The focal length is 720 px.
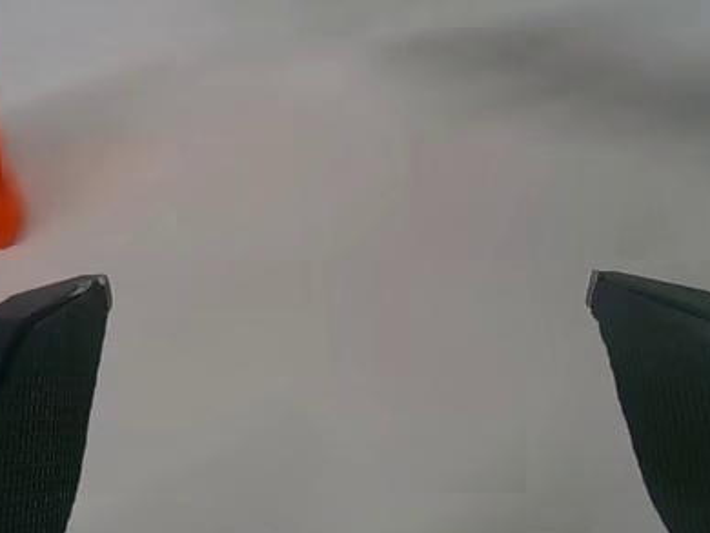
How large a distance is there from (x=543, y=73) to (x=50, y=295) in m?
0.295

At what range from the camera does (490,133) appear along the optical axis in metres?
0.300

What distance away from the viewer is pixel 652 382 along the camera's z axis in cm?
9.1

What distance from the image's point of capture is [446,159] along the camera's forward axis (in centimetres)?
28.5

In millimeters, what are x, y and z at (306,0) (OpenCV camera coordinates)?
(-26, -146, 389)

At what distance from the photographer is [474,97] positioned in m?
0.320

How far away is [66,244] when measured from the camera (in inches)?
9.47

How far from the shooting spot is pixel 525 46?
356mm

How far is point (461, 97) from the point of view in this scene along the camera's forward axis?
0.320 meters

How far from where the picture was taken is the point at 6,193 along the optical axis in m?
0.231

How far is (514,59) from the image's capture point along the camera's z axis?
0.347 meters

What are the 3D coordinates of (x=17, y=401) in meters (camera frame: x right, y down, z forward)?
(-0.033, 0.013, 0.069)

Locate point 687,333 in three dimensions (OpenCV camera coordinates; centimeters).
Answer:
(3.7, 0.7, 8.4)
